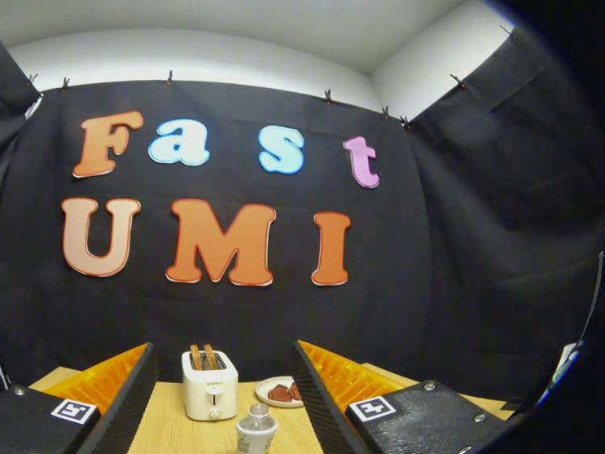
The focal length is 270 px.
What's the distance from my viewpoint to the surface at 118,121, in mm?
798 mm

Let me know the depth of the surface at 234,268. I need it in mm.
801 mm

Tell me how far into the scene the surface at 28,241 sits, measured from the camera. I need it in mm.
529 mm

